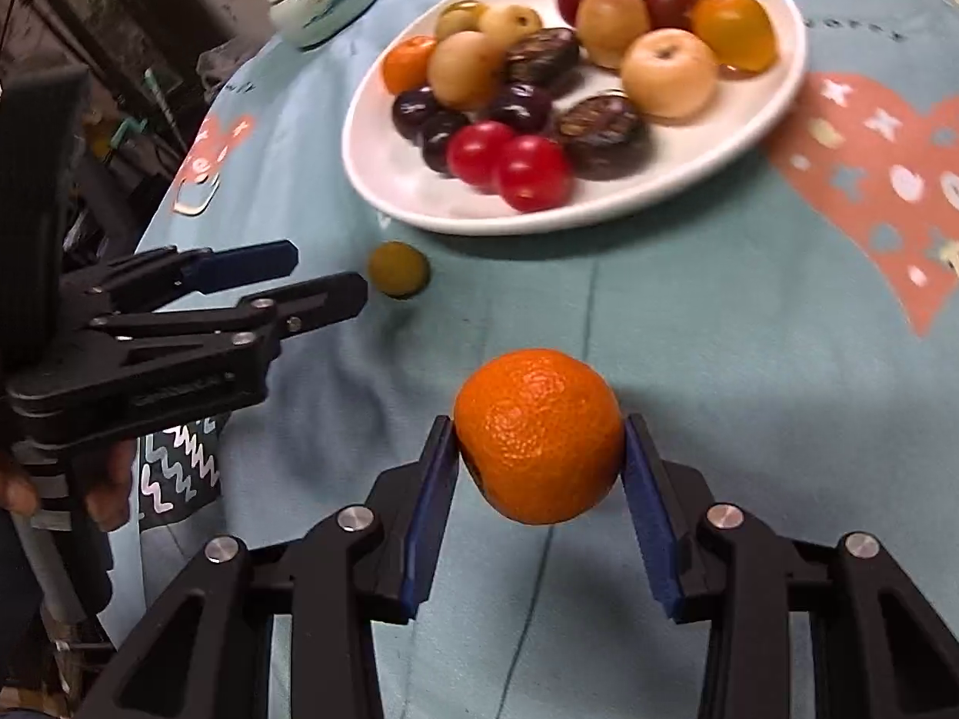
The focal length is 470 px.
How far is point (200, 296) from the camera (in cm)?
27.7
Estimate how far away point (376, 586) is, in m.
0.06
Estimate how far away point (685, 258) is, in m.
0.17
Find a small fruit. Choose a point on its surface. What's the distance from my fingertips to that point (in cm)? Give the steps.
Where the fingertips would meet: at (546, 439), depth ~ 12.9 cm
Small fruit: at (397, 268), depth ~ 20.3 cm
Forward = object depth - fingertip depth = 20.3 - 12.9 = 7.4 cm
Right of the fingertips ~ -6.6 cm
Down from the fingertips ~ -5.4 cm
Straight-line distance = sqrt(forward**2 + right**2 + down**2) = sqrt(7.4**2 + (-6.6)**2 + (-5.4)**2) = 11.3 cm
